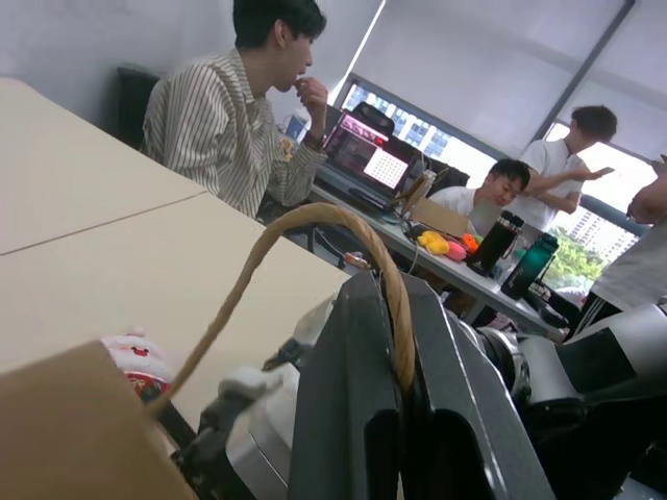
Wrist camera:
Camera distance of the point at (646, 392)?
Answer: 292 mm.
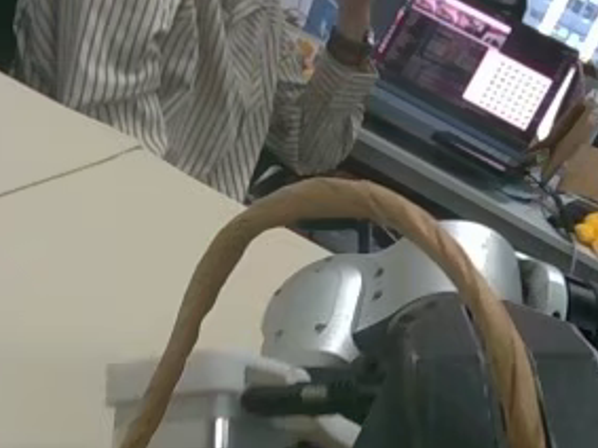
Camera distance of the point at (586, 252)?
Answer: 1163 mm.
